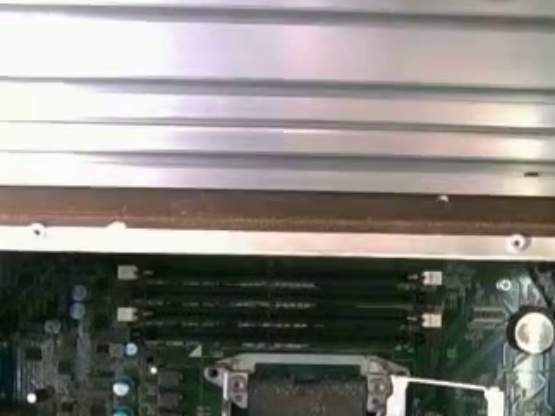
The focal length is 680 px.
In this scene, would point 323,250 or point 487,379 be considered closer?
point 323,250

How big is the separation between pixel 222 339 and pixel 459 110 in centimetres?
17.7

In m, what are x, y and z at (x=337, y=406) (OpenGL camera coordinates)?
(0.030, -0.099, -0.333)

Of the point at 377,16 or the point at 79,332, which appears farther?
the point at 377,16

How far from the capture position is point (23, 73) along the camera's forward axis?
14.99 inches

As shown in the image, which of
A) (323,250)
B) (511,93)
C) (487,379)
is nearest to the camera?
(323,250)

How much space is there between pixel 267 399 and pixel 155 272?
0.276 feet

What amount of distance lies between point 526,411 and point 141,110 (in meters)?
0.256

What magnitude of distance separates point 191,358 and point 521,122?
217mm

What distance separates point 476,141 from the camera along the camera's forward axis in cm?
37.1

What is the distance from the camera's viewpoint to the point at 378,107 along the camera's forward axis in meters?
0.375

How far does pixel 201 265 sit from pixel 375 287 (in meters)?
0.088

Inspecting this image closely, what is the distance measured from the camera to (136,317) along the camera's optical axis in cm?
33.0

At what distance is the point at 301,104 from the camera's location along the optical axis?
376 mm

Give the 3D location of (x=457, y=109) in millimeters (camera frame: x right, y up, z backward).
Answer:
(99, 54, -374)

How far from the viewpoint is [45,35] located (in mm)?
383

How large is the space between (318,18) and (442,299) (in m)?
0.167

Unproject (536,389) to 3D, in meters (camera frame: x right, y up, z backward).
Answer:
(0.132, -0.092, -0.334)

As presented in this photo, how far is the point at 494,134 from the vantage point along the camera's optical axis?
0.372 meters

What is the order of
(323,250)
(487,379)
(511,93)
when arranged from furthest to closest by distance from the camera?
1. (511,93)
2. (487,379)
3. (323,250)

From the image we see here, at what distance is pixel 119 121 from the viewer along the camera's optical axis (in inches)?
14.85

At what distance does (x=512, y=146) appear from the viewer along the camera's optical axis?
1.216ft

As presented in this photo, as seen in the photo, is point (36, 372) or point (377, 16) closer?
point (36, 372)
